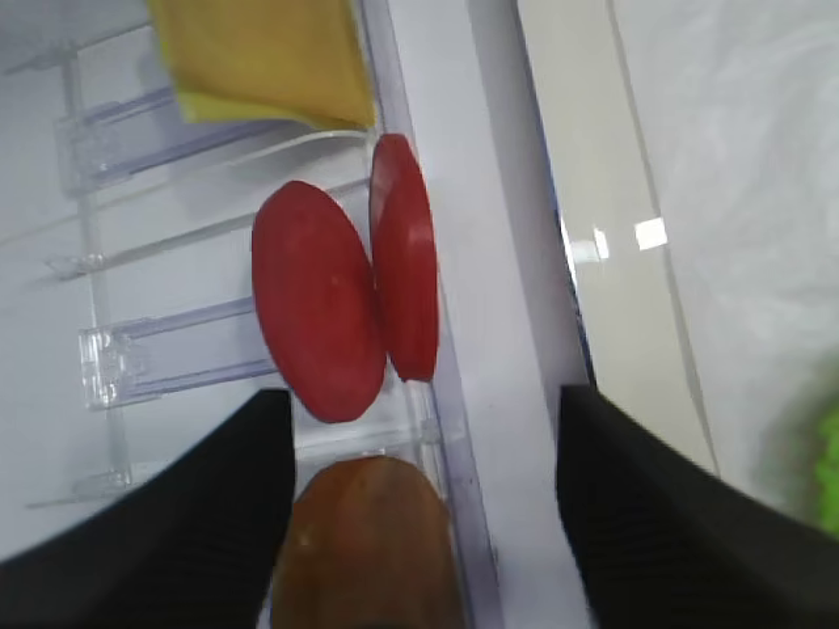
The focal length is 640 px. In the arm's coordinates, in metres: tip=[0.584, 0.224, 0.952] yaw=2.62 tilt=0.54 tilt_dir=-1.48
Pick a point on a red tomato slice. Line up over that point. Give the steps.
Red tomato slice: at (312, 274)
Going straight down, the gripper lands at: (531, 377)
Offset right in the picture ≈ -0.064 m
Offset up in the picture ≈ 0.038 m
Picture right, in the arm's axes = (cos(yaw), sin(yaw)) = (cos(2.62), sin(2.62)) = (-0.867, 0.498)
Picture up, in the arm's axes = (-sin(yaw), cos(yaw)) = (-0.498, -0.867)
Move = offset right · picture right + offset up · picture up = -0.064 · (-0.867, 0.498) + 0.038 · (-0.498, -0.867) = (0.037, -0.065) m
Target = tip + move = (0.584, 0.224) + (0.037, -0.065) = (0.621, 0.159) m
Length of the move = √(0.037² + (-0.065)²) = 0.075 m
Lined up already (within 0.02 m)? 0.075 ≥ 0.02, so no
